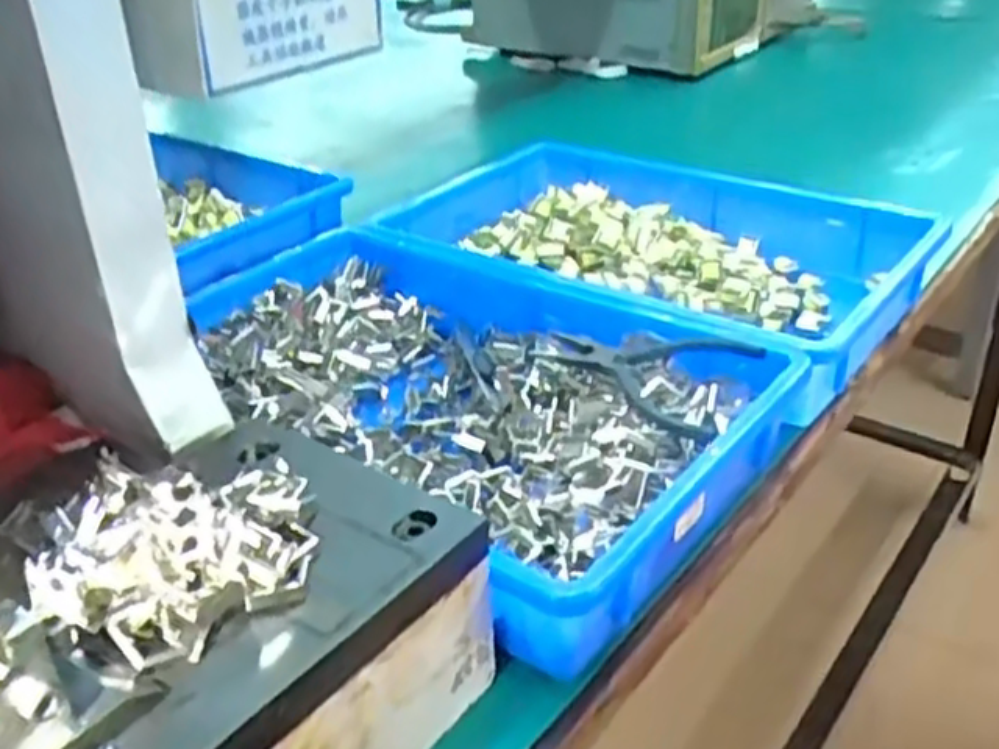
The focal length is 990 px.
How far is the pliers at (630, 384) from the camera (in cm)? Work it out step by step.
Edge pixels: (529, 355), (765, 352)
Actual size parallel to the image plane ~ 13.5 cm
Size in pixels = sqrt((765 - 529)**2 + (355 - 352)**2) = 236 px
Depth = focal length * actual size / size in pixels = 990 * 13.5 / 236 = 56.6 cm
